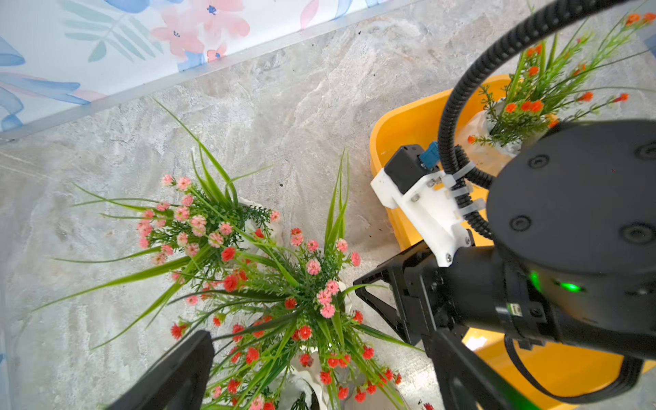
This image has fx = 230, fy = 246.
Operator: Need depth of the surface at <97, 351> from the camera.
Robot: Estimated at 30.3 centimeters.
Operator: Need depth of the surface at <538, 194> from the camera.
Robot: Estimated at 8.5 centimeters.
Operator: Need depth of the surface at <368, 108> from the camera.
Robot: Estimated at 38.0 centimeters.
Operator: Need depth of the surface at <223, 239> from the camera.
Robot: Estimated at 18.1 centimeters.
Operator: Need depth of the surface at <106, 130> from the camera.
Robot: Estimated at 36.9 centimeters.
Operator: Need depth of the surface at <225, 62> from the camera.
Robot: Estimated at 40.0 centimeters.
